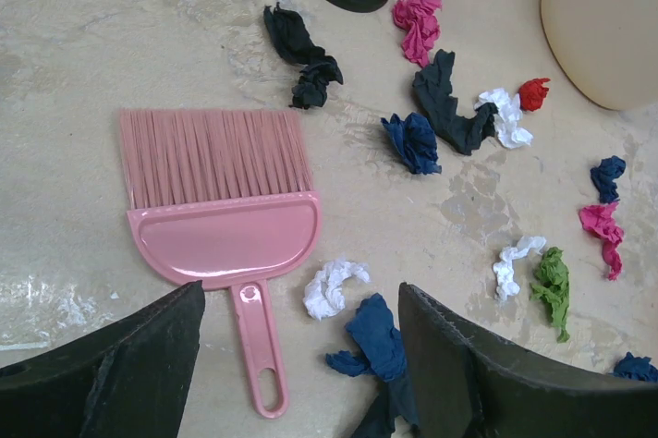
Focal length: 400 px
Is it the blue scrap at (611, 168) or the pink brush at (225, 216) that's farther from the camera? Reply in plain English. The blue scrap is more distant.
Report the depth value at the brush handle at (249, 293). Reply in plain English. I'd say 24.6 centimeters.
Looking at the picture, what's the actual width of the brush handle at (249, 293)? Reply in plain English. Approximately 2.2 centimeters.
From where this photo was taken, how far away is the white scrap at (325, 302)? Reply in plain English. I'd estimate 25.5 centimeters.
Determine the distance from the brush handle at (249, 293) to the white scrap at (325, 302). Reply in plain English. ~4.9 centimeters
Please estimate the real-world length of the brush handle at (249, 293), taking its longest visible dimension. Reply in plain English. Around 8.0 centimeters, longest side.
